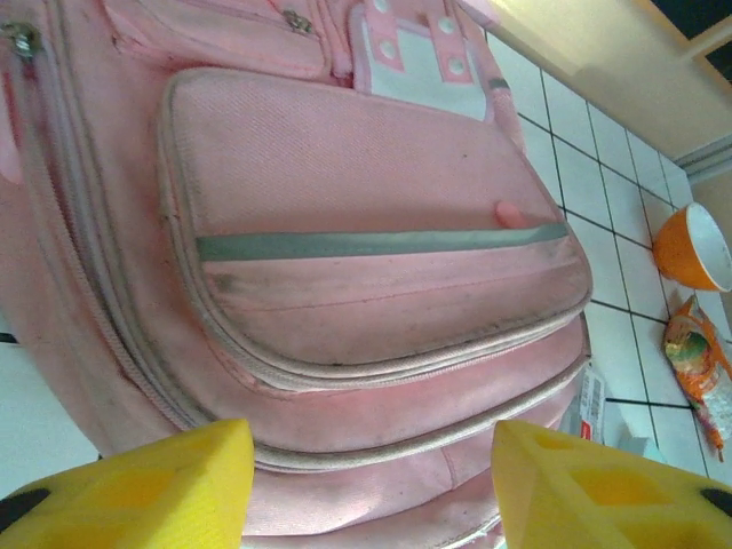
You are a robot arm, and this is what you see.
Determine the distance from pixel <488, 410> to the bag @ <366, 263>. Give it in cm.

Roughly 8.9 centimeters in a straight line.

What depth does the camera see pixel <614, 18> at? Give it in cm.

Around 53.8 centimeters.

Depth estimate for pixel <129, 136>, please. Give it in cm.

Roughly 17.5 centimeters from the viewpoint.

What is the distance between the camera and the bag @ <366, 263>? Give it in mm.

Somewhere near 184 millimeters.

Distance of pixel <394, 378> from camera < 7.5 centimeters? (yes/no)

no

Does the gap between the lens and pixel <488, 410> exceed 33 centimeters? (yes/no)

no

